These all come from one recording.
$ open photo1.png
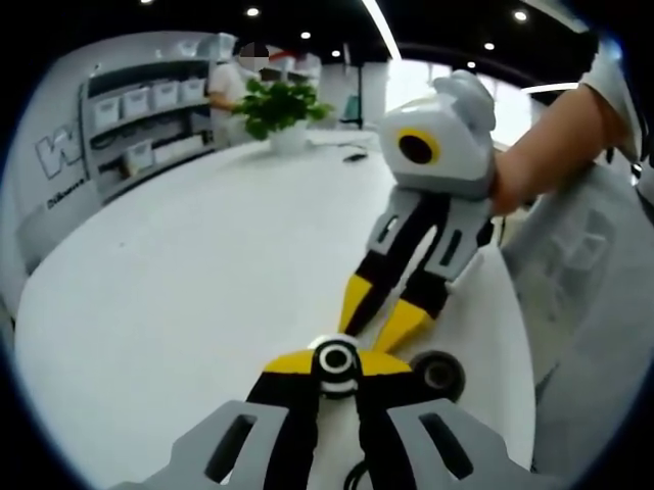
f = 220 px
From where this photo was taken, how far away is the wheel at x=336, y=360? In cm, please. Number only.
12.0
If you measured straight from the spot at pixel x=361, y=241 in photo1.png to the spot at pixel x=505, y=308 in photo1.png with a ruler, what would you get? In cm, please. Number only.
18.1
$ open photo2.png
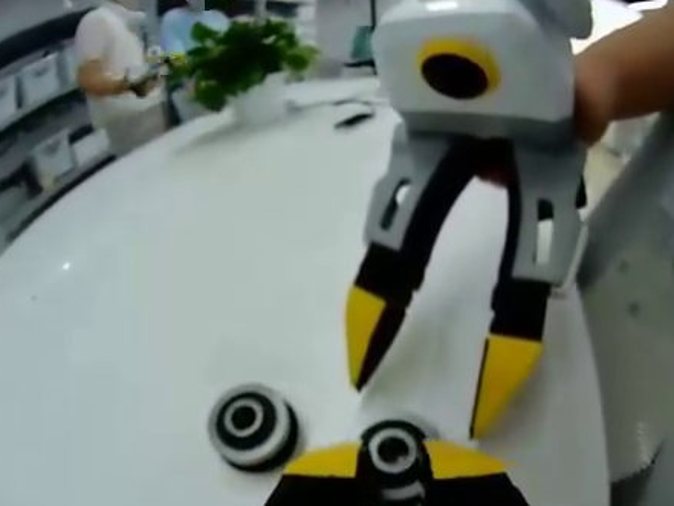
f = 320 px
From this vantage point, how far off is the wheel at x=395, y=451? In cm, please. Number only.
11.2
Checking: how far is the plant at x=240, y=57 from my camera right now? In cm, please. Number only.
62.1
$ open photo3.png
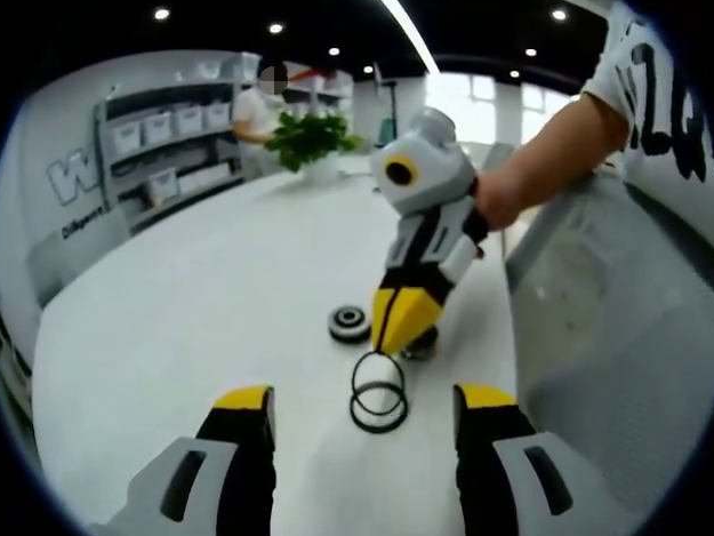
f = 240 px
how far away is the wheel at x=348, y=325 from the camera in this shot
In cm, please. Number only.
22.1
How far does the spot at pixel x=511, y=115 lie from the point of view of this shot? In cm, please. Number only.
338.4
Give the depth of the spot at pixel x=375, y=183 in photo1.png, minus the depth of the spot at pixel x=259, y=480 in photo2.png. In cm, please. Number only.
31.2
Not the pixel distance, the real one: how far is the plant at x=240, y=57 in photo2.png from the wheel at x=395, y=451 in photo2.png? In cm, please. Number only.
77.5
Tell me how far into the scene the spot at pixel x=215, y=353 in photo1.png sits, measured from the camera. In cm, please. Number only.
13.3
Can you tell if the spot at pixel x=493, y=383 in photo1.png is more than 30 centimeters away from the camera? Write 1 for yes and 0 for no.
0
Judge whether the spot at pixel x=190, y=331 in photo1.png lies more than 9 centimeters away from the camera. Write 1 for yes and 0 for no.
1
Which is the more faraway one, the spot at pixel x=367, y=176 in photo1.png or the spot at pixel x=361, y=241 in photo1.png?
spot at pixel x=367, y=176 in photo1.png
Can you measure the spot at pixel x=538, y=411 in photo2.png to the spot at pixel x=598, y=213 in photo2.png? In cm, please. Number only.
18.7
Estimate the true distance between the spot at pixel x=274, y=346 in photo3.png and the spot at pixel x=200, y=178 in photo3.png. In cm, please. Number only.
255.0
